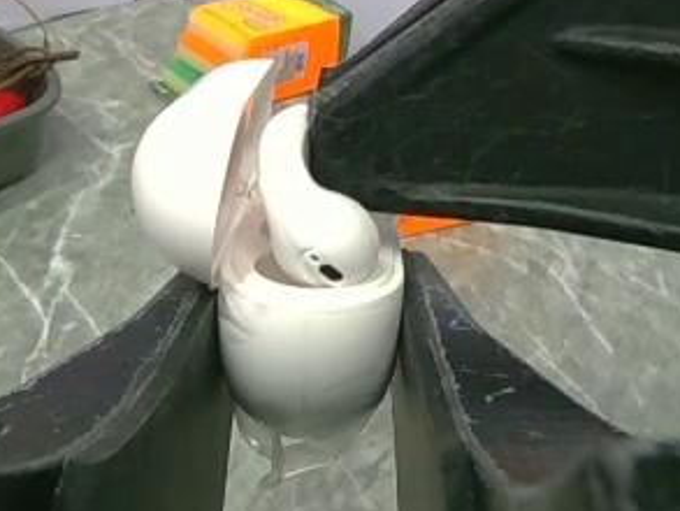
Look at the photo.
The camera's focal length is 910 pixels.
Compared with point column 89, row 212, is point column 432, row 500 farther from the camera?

nope

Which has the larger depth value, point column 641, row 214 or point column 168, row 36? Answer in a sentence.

Depth comparison of point column 641, row 214 and point column 168, row 36: the farther is point column 168, row 36.

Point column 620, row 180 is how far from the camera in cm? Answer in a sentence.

Along the camera's viewing axis, point column 620, row 180 is 11.4 cm out.

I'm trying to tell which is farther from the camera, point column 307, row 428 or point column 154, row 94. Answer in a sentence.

From the camera's viewpoint, the farther of point column 307, row 428 and point column 154, row 94 is point column 154, row 94.

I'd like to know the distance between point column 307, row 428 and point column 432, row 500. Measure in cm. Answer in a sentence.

Point column 432, row 500 lies at a distance from point column 307, row 428 of about 4.4 cm.

